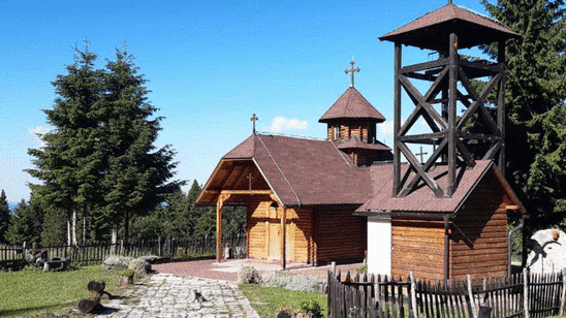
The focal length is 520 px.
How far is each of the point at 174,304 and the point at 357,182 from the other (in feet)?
42.1

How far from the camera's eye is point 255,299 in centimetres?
1534

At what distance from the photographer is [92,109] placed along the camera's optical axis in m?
31.7

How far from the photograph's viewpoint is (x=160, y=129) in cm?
3390

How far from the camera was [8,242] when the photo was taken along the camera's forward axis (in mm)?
54057

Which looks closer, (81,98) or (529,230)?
(529,230)

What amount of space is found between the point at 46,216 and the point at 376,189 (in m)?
53.5

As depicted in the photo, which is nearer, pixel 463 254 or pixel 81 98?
pixel 463 254

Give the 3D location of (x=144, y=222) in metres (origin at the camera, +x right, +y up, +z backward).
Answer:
(-17.59, -8.06, -66.52)

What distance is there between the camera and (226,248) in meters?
26.4

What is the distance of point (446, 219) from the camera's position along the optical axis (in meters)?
15.9

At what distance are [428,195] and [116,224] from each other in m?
21.4

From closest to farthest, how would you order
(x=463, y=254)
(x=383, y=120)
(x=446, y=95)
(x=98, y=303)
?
(x=98, y=303)
(x=463, y=254)
(x=446, y=95)
(x=383, y=120)

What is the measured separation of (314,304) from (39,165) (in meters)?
26.7

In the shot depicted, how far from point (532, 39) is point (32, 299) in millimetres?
22192

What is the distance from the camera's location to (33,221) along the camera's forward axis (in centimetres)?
6659

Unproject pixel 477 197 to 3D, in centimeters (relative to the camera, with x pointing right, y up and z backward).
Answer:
(644, -128, -1702)

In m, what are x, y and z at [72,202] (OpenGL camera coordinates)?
(-12.53, -2.63, -31.48)

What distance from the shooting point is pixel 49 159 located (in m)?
30.2

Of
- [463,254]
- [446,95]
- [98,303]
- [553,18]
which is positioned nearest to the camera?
[98,303]

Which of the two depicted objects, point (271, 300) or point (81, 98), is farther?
point (81, 98)

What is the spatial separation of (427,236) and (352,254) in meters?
7.88

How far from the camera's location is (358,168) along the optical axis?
26.7 m
